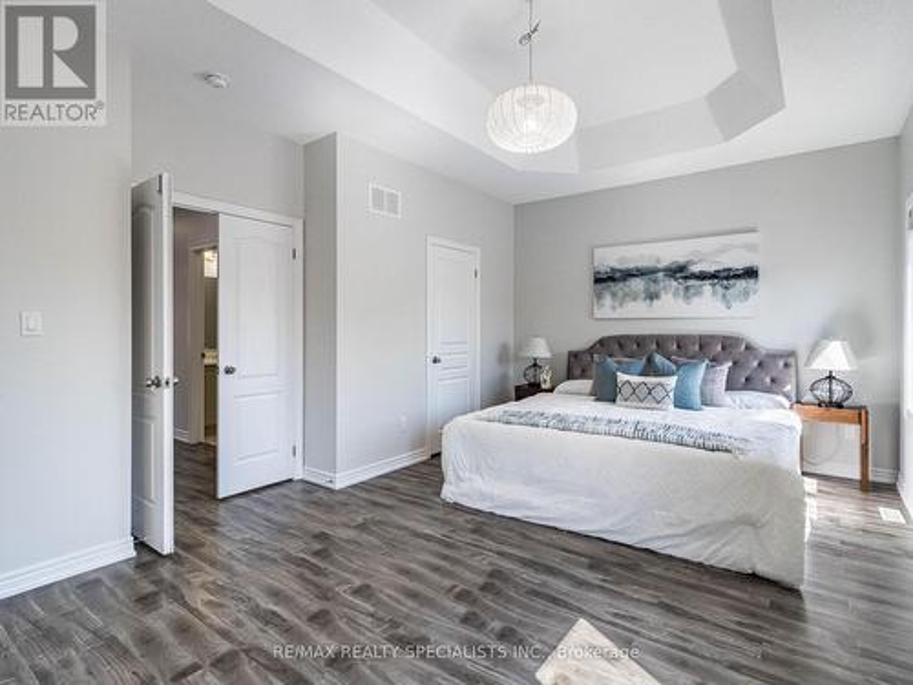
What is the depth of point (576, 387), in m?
4.867
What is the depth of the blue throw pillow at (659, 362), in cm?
415.8
